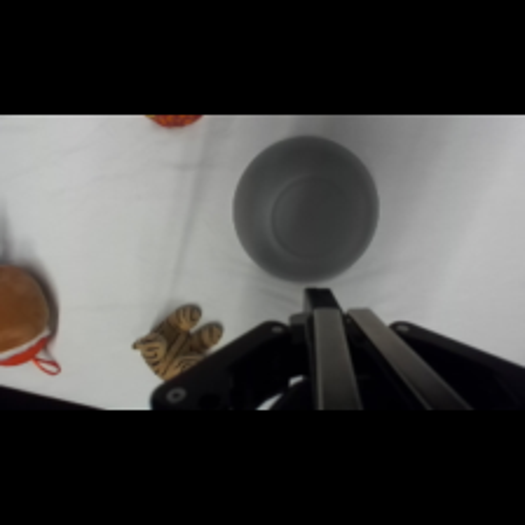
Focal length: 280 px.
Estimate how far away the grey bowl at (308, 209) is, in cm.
29.4
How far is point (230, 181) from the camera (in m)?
0.335
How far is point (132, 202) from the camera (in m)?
0.342
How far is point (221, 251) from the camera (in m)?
0.358
